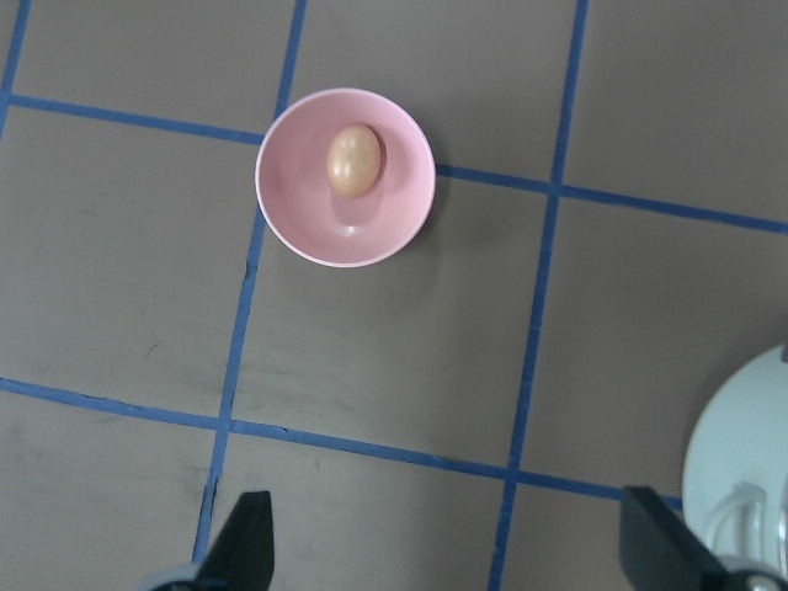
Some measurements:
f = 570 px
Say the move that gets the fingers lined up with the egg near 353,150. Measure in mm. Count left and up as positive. [47, 141]
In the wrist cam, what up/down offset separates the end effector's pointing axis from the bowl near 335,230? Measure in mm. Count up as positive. 79
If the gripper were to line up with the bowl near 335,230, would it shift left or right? left
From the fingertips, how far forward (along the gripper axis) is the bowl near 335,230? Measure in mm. 323
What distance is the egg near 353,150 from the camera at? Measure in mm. 447
